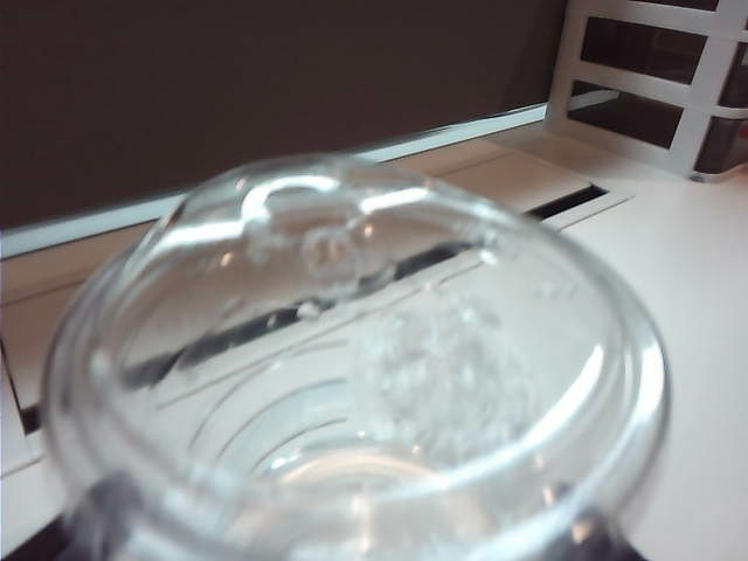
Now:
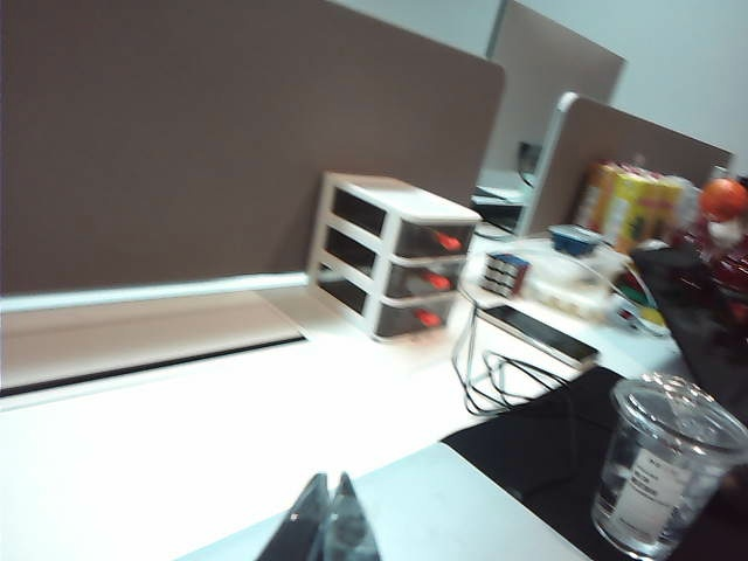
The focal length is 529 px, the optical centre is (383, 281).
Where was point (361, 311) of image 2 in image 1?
[667, 140]
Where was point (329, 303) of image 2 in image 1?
[591, 139]
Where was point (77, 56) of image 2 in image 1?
out of view
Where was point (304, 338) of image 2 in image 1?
[602, 191]
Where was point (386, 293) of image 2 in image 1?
[719, 101]
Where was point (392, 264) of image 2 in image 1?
[739, 47]
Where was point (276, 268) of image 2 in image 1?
[512, 100]
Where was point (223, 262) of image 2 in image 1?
[452, 98]
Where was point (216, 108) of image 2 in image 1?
out of view
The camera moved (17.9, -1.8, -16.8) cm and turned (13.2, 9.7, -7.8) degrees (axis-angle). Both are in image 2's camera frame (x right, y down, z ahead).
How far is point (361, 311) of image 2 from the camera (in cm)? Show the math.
Match in image 1: (667, 140)
Lens distortion: small
With the camera's turn undone = (667, 140) rotated by (-13.2, -9.7, 7.8) degrees = (562, 300)
Shift in x = 562 - 361 = 201 px
Pixels from centre = 562 - 383 = 179 px
Depth = (focal length * move right - pixels from centre * move ahead) / shift = (529 * 17.9 - 179 * (-16.8)) / 201 = (9469.1 - (-3007.2)) / 201 = 12476.3 / 201 = 62.1 cm
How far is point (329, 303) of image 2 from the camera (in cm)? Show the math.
Match in image 1: (591, 139)
Lens distortion: small
With the camera's turn undone = (591, 139) rotated by (-13.2, -9.7, 7.8) degrees = (497, 289)
Shift in x = 497 - 329 = 168 px
Pixels from centre = 497 - 383 = 114 px
Depth = (focal length * move right - pixels from centre * move ahead) / shift = (529 * 17.9 - 114 * (-16.8)) / 168 = (9469.1 - (-1915.2)) / 168 = 11384.3 / 168 = 67.8 cm
